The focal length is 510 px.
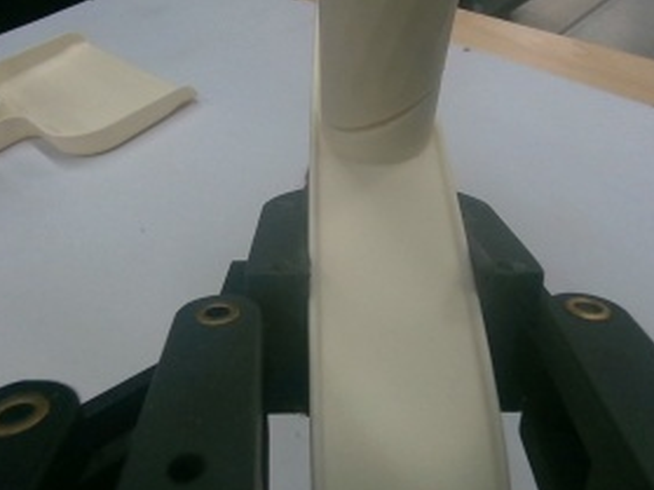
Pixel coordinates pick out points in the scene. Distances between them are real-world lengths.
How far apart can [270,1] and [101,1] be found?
0.638ft

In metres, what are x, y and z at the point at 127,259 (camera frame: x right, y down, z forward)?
(-0.110, 0.008, 0.284)

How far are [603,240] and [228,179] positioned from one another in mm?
218

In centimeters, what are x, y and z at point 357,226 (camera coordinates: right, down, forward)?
(0.5, -0.3, 8.8)

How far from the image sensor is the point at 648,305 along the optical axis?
23.0 centimetres

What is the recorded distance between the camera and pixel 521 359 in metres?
0.080

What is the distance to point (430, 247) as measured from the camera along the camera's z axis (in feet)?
0.278

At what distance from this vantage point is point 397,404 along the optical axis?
7.0cm

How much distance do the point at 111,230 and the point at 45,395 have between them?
0.258m

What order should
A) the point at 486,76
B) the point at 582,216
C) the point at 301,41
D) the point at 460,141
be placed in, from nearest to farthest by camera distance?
the point at 582,216
the point at 460,141
the point at 486,76
the point at 301,41

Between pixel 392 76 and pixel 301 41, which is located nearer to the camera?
pixel 392 76

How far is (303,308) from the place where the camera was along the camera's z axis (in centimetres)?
7.9

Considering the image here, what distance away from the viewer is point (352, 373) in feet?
0.238

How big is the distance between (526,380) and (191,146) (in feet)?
1.022

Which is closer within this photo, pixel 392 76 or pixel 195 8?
pixel 392 76

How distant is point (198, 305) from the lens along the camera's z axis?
0.250 feet

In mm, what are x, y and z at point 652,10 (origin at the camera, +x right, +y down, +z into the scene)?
(1193, -859, 1822)

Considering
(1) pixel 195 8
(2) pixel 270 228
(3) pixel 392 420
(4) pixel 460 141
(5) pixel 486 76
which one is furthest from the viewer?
(1) pixel 195 8

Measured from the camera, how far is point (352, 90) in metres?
0.086

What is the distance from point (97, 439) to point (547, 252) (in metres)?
0.240

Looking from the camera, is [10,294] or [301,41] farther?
[301,41]

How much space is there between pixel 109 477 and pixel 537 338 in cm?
6.1

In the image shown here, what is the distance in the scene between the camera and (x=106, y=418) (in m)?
0.066
